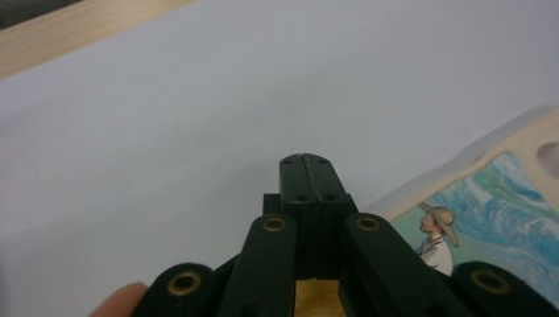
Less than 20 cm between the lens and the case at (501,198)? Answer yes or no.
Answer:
yes
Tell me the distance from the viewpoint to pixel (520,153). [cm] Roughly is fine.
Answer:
The depth is 13 cm.
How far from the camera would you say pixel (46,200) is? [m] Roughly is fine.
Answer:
Its depth is about 0.14 m.
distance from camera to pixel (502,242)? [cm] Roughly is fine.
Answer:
Approximately 10 cm.
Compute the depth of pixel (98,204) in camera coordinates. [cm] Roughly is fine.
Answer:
Depth: 13 cm.
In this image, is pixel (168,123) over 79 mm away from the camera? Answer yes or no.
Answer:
yes
